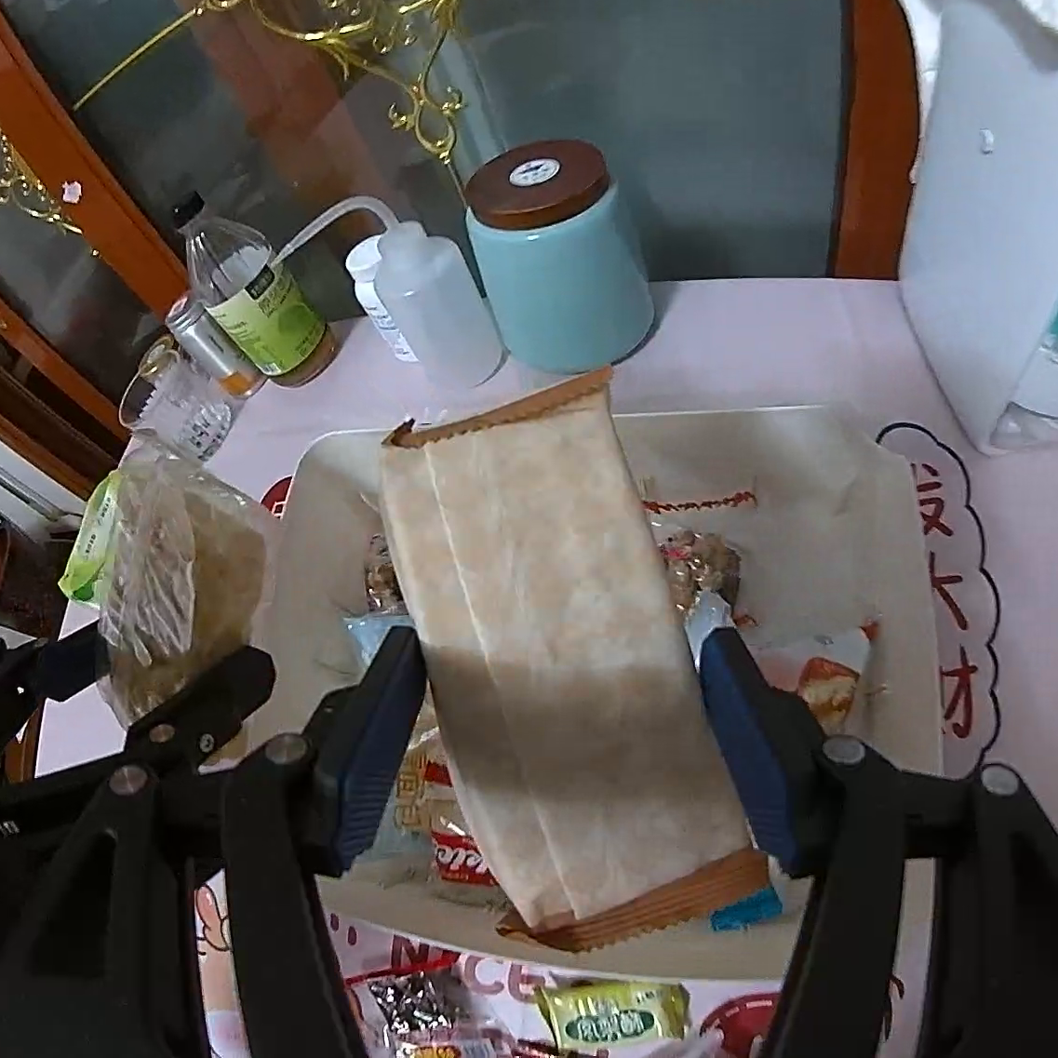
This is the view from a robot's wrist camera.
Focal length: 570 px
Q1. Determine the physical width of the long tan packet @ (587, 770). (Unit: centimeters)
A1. 5.2

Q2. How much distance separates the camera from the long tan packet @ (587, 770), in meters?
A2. 0.103

